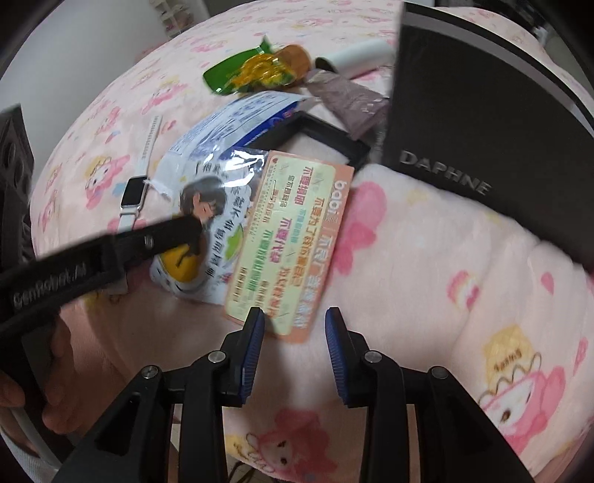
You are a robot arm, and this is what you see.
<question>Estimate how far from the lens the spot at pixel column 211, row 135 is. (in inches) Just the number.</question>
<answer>6.2</answer>
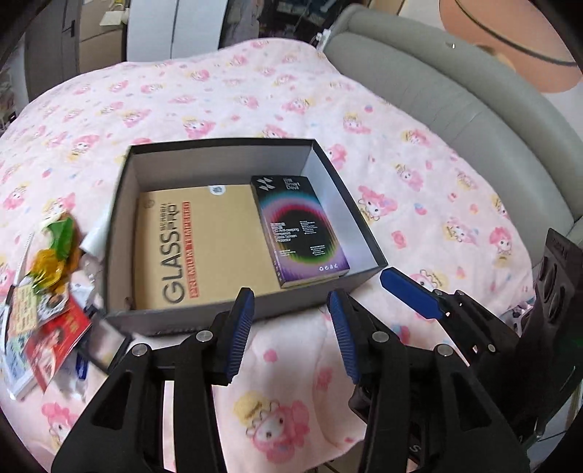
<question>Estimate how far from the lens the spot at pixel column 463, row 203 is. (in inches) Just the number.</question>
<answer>16.1</answer>
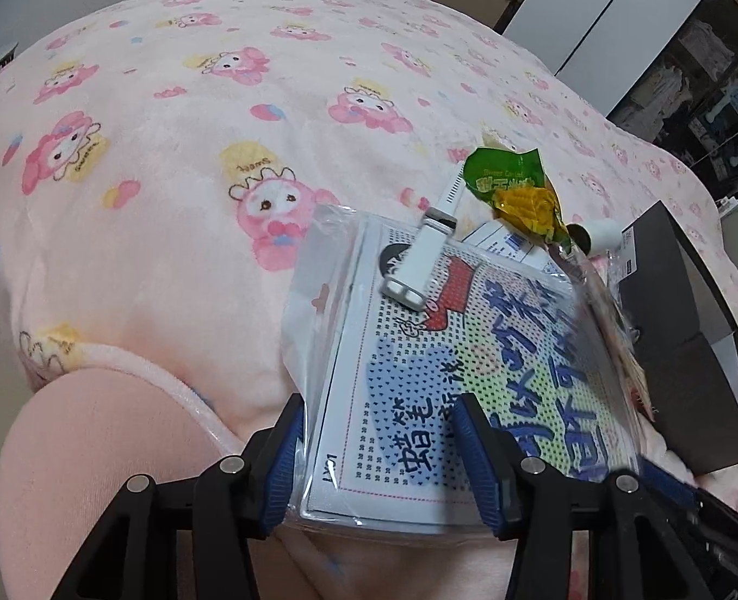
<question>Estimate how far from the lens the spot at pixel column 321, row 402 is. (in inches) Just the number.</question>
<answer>4.5</answer>
